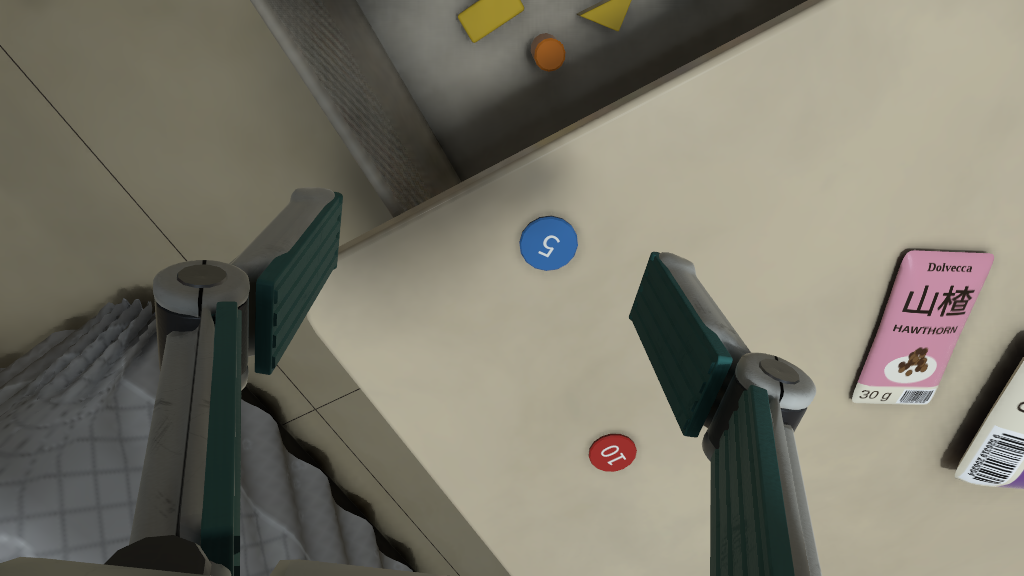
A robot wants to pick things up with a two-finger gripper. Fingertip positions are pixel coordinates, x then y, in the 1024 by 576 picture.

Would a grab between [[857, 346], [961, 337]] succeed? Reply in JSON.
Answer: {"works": true}

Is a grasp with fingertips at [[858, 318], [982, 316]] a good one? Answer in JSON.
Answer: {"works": true}

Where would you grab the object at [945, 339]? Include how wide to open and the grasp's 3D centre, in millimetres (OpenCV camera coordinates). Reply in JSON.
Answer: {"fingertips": [[858, 332], [969, 333]], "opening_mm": 77, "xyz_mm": [272, 30, 404]}

